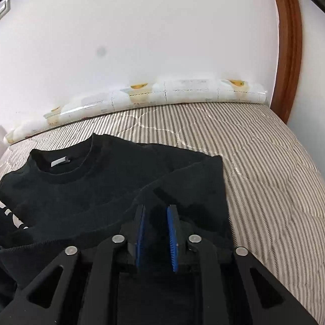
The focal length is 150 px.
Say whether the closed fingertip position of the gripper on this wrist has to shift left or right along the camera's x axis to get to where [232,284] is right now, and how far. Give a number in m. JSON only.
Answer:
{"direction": "right", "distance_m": 0.037}

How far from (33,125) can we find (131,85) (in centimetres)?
31.5

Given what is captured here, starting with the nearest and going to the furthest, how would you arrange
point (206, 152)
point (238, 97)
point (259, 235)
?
1. point (259, 235)
2. point (206, 152)
3. point (238, 97)

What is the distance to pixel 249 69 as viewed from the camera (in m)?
0.304

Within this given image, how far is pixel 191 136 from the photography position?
259 millimetres

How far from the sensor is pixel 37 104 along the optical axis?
1.079 ft

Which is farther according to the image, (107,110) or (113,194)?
(107,110)

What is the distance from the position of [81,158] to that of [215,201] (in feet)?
0.694

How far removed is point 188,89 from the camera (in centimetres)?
30.9

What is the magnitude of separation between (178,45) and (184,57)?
32 millimetres

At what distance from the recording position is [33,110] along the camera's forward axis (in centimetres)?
34.1

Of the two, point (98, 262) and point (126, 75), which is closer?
point (98, 262)

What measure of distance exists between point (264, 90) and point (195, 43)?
0.198 m

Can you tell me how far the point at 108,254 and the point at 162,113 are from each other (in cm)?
29.9

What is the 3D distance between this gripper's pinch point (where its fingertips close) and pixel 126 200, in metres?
0.055

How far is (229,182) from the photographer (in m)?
0.190

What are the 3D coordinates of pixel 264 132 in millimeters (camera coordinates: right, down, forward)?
(196, -58, 250)

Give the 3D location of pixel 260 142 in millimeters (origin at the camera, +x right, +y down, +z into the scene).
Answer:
(171, -36, 234)

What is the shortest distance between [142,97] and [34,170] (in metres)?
0.267

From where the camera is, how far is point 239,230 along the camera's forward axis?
14.7 cm

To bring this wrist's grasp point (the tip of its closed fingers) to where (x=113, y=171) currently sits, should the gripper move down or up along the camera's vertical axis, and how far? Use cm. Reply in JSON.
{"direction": "up", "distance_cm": 3.0}

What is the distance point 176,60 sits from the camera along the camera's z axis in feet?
0.985

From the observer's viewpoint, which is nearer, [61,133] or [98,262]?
[98,262]

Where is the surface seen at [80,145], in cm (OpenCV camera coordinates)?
(-14.8, -3.2, 25.4)

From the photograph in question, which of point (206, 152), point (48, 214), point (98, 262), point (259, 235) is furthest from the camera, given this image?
point (206, 152)

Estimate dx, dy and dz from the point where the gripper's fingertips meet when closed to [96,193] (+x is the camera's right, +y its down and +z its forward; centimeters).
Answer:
(-8.1, -0.3, 5.7)

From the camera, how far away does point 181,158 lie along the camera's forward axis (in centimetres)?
21.0
